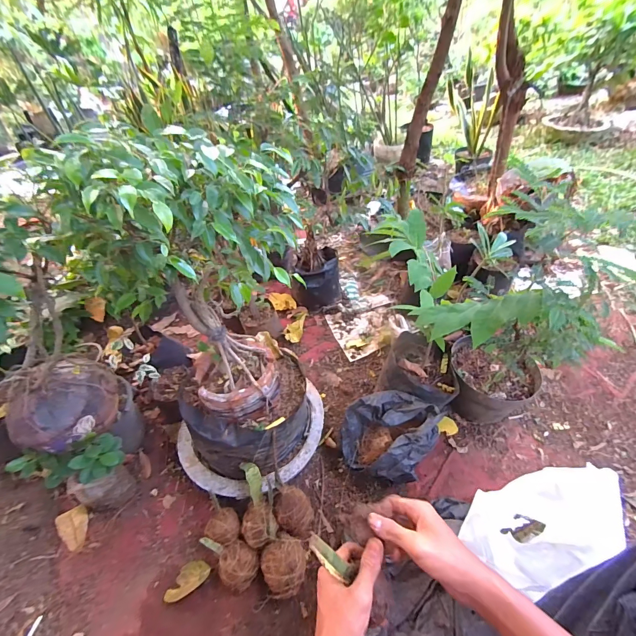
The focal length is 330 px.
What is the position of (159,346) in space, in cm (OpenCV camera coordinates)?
(-49.2, 8.9, 102.9)

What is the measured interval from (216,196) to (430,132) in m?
2.083

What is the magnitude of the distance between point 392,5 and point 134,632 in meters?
2.253

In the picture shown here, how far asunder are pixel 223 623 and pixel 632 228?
1955mm

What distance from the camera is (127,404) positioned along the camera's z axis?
0.871 m

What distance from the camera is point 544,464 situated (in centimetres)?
80.9

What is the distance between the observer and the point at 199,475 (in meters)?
0.763

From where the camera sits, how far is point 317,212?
1.114 m

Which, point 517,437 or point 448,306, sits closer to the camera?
point 448,306

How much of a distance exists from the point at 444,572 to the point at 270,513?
439mm

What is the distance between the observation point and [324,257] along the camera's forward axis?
1.219 meters

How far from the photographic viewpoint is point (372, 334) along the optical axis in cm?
112.6

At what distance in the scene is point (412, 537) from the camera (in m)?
0.379

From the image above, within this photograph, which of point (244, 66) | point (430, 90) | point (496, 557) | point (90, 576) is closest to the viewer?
point (496, 557)

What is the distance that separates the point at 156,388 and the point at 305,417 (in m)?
0.434

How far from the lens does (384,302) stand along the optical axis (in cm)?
120.3

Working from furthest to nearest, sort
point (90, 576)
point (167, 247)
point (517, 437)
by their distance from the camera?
point (517, 437)
point (90, 576)
point (167, 247)

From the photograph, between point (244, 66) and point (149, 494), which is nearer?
point (149, 494)

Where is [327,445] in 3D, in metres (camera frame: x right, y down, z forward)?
(0.024, 0.332, 0.867)

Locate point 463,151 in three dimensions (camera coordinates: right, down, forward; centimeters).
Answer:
(83.5, -95.9, 190.8)

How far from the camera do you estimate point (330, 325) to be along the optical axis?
3.834 feet

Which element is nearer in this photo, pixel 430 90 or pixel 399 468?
pixel 399 468

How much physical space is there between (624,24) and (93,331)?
3.027m
